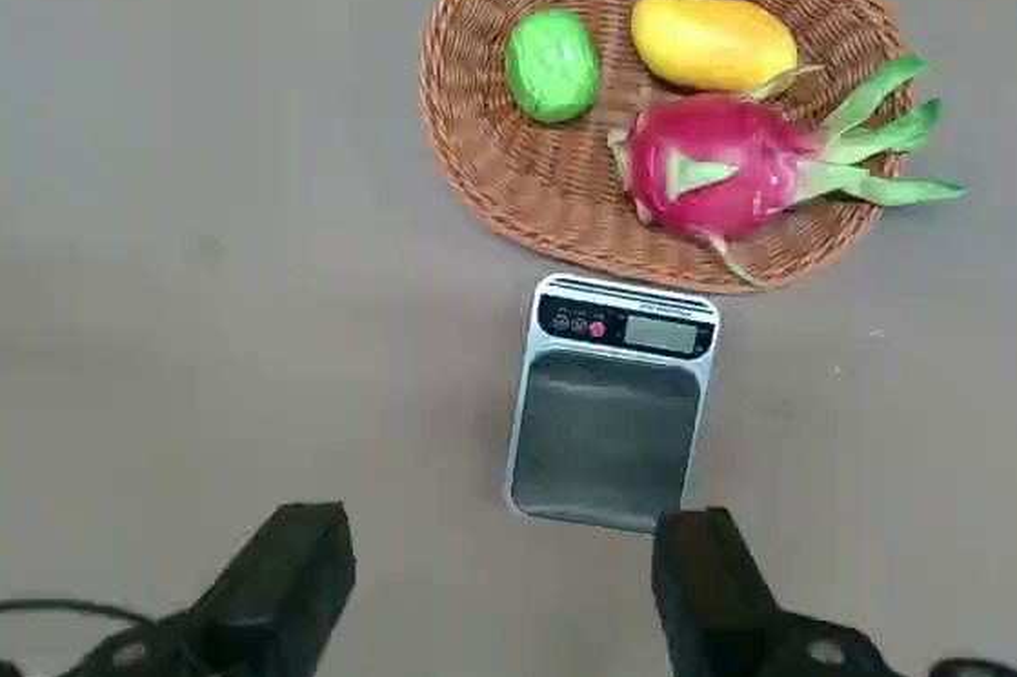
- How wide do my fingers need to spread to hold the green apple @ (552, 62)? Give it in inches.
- 2.6 inches.
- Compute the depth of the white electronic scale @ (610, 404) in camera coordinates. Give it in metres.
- 0.565 metres.
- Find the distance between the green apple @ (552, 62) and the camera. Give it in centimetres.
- 47.3 centimetres.
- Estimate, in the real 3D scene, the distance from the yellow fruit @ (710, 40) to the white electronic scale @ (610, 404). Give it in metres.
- 0.282 metres.
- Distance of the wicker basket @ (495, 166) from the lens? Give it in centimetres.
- 54.2 centimetres.
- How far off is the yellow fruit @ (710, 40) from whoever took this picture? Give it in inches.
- 18.8 inches.
